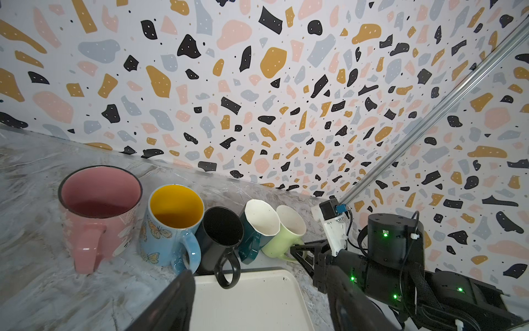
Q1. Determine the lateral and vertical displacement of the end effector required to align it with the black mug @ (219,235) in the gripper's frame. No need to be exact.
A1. 8 cm left, 19 cm down

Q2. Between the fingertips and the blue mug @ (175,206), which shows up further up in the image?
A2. The blue mug @ (175,206)

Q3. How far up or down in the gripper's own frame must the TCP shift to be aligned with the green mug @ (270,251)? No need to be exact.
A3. 26 cm down

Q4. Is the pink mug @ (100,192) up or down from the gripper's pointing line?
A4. Down

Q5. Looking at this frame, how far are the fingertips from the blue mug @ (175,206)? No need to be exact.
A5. Approx. 28 cm

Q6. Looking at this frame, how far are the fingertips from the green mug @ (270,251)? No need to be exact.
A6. Approx. 36 cm

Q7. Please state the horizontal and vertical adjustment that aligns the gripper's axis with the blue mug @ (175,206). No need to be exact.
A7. 15 cm left, 11 cm down

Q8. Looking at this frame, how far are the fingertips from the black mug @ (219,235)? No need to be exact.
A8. Approx. 31 cm

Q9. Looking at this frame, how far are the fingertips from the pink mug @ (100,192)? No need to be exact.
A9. Approx. 31 cm

